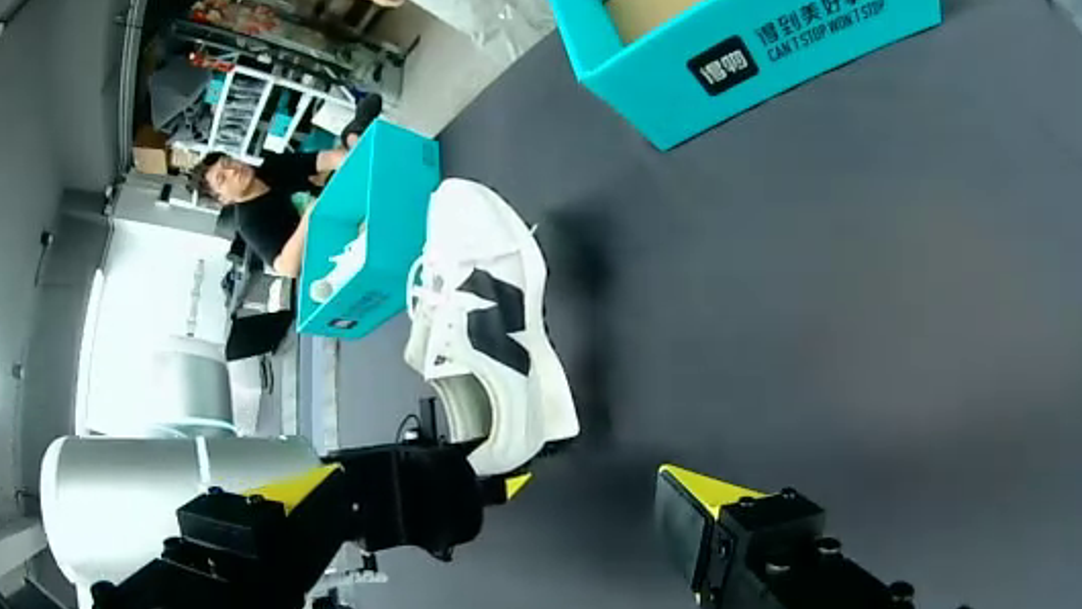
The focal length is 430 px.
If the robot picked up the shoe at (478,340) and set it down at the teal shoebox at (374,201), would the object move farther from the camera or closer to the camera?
Farther.
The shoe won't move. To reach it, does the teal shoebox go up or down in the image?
Down.
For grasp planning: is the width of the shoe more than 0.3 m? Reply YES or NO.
NO.
